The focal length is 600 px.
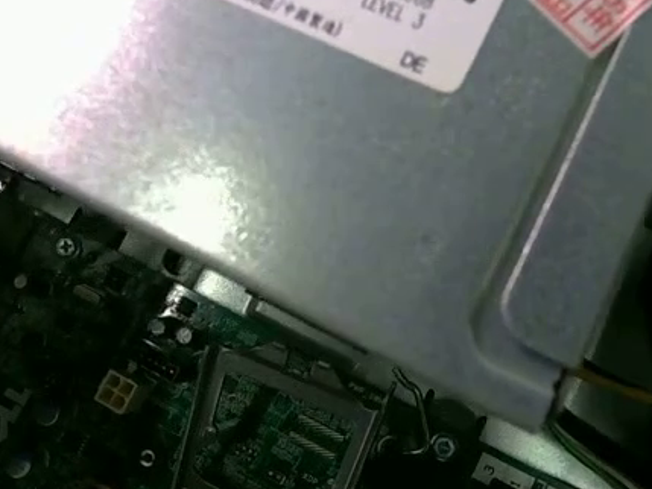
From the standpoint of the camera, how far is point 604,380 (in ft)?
0.457

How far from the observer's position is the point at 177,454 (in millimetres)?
180

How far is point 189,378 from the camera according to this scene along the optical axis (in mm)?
185

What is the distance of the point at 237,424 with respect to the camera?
18.0 centimetres

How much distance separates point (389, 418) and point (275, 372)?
0.037 m

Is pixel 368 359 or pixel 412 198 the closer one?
pixel 412 198

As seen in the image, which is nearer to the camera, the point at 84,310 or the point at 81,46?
the point at 81,46

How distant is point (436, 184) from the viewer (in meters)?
0.043

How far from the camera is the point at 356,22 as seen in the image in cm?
4.6

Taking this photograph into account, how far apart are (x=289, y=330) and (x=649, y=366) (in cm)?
11.1

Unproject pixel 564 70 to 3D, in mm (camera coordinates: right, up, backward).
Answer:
(18, 13, -44)

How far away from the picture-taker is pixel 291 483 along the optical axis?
175mm

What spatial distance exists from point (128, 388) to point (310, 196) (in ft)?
0.503

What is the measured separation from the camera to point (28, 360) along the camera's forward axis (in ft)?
0.626

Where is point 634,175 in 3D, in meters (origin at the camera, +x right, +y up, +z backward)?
(0.022, 0.005, -0.042)

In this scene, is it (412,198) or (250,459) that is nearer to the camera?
(412,198)

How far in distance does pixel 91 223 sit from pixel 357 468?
115 mm

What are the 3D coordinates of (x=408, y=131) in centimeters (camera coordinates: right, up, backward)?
(0.6, 0.8, -4.4)

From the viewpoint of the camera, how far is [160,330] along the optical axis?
18.5 centimetres

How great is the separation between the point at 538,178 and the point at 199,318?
158mm

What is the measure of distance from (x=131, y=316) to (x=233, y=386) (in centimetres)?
4.0
